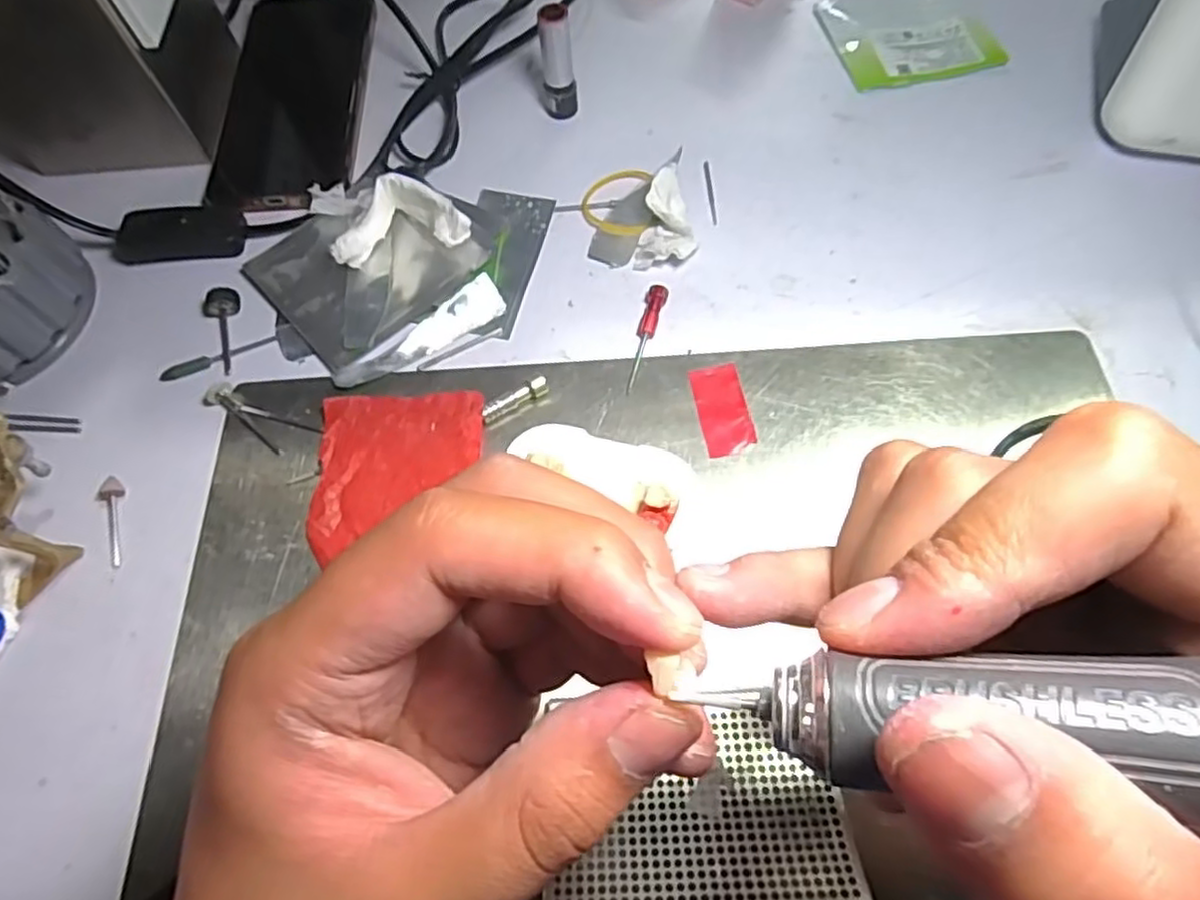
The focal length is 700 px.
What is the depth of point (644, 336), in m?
0.328
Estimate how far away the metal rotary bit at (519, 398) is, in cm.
31.9
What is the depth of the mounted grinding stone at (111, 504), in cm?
30.5
